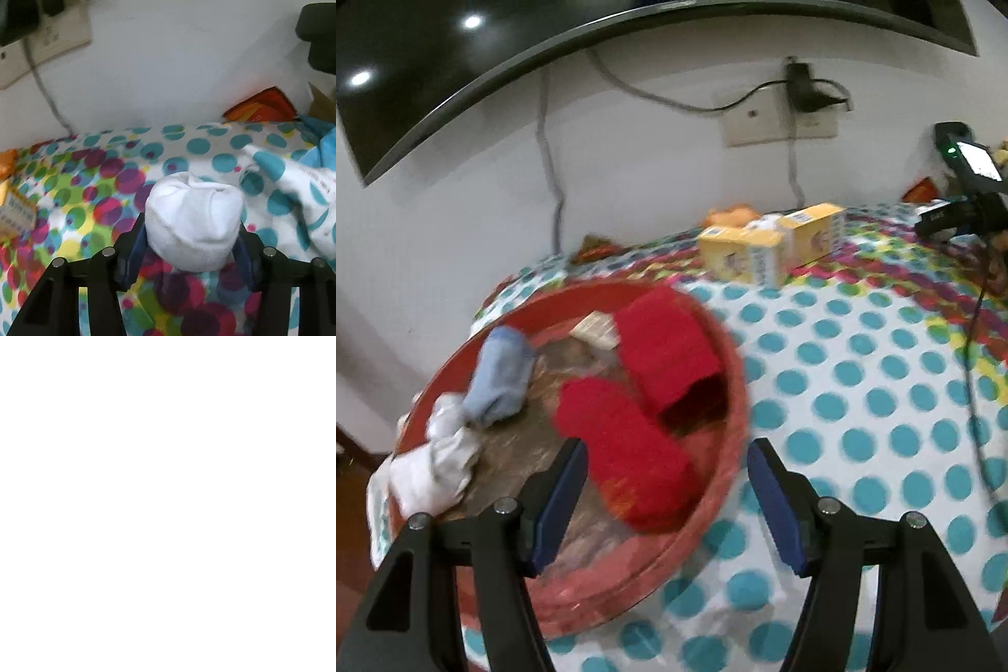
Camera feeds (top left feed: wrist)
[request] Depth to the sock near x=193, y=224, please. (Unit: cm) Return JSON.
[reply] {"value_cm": 7.8}
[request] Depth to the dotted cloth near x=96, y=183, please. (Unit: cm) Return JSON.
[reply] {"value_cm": 16.8}
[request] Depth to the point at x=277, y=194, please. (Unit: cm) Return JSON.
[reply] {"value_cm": 12.4}
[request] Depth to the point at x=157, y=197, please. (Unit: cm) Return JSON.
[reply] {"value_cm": 10.0}
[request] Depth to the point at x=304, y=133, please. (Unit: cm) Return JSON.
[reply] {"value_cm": 15.9}
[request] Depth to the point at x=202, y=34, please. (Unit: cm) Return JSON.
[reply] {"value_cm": 13.2}
